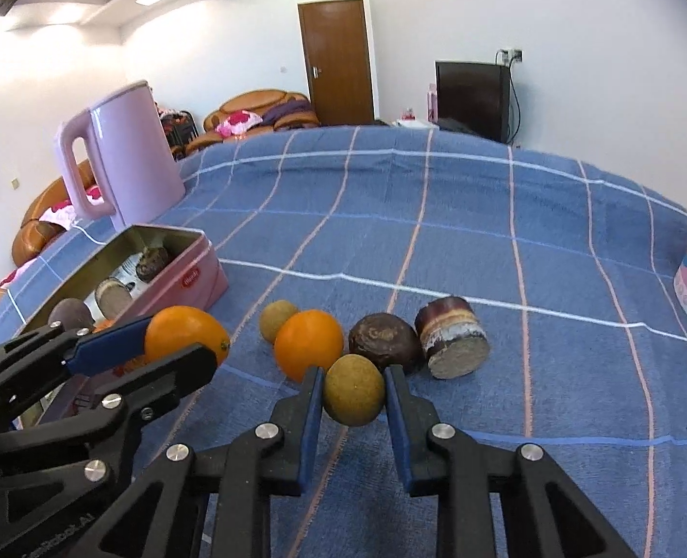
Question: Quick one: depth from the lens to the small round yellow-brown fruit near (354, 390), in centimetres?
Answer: The camera is 10.4 cm from the small round yellow-brown fruit near (354, 390).

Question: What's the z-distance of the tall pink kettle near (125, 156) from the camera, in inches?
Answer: I'd estimate 12.2 in.

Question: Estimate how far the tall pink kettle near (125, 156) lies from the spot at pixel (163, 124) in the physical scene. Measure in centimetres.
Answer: I'd say 374.0 cm.

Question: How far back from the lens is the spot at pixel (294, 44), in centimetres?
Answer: Roughly 304.1 cm.

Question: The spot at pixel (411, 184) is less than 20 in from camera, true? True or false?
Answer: true

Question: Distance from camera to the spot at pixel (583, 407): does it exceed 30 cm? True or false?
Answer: false

